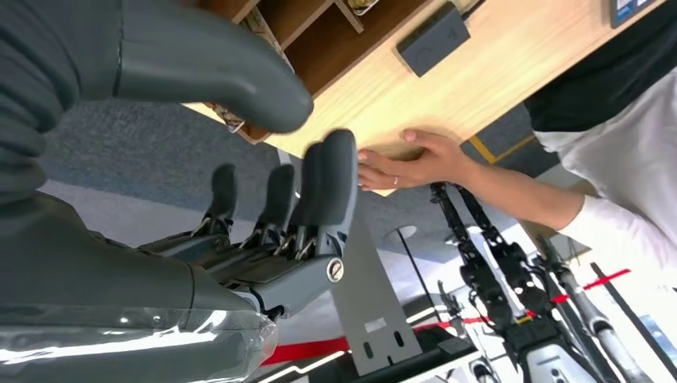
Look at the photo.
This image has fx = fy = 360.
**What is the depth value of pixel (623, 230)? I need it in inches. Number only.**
22.4

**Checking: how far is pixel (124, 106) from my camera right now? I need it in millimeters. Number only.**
1269

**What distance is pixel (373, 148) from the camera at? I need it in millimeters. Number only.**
545

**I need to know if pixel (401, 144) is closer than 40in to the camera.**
yes

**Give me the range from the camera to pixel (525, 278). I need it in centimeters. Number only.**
206.6

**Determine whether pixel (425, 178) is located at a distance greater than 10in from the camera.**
yes

